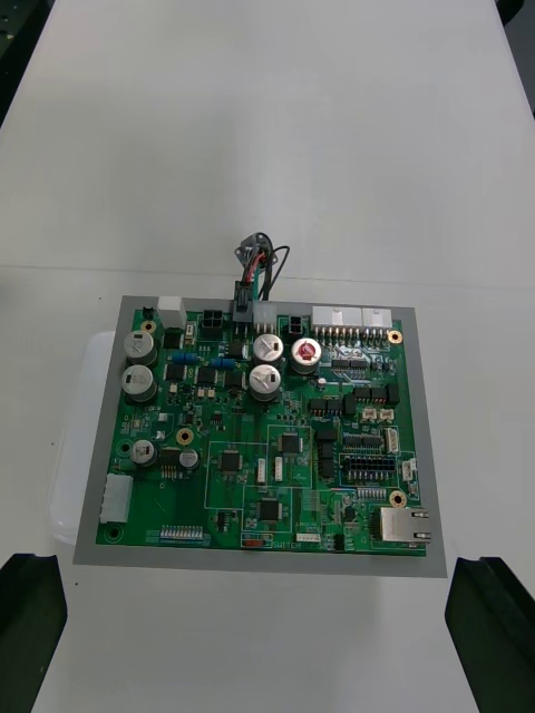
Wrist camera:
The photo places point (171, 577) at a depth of 34.3cm.
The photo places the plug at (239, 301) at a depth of 27.1cm.
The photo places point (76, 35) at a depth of 65.8cm.
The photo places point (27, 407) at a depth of 39.0cm.
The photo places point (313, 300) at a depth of 45.1cm.
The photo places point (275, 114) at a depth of 58.5cm.
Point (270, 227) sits 49.4cm from the camera.
